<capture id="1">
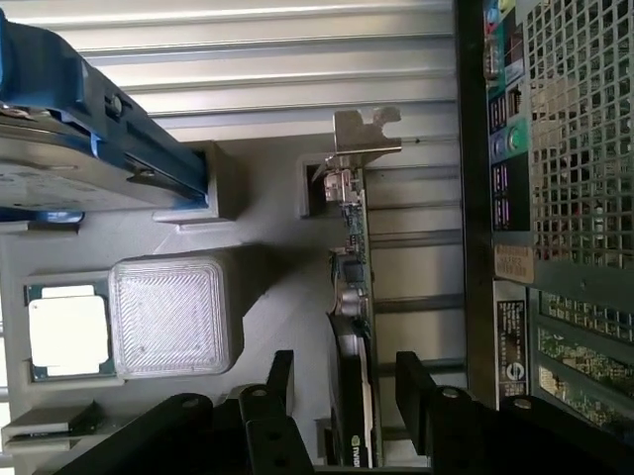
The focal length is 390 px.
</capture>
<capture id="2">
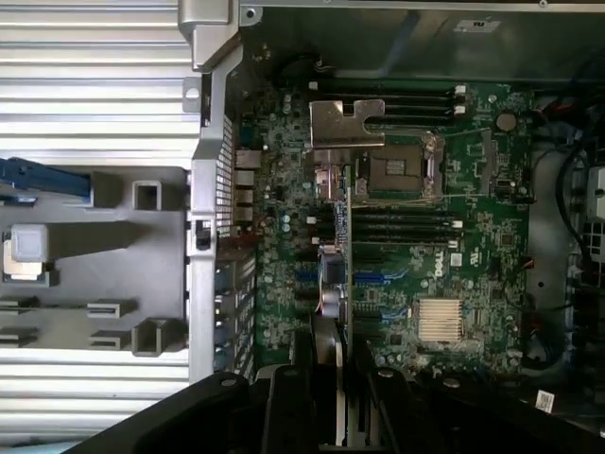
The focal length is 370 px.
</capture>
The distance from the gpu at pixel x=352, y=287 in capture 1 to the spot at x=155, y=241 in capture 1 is 13.1 cm.
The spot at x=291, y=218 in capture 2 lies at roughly 39.2 cm from the camera.
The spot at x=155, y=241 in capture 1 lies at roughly 22.8 cm from the camera.
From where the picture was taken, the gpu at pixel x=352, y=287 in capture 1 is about 15.9 cm away.
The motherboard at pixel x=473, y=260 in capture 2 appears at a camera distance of 38.7 cm.
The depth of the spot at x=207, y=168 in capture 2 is 24.2 cm.
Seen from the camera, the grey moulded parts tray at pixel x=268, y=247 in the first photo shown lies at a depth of 23.0 cm.
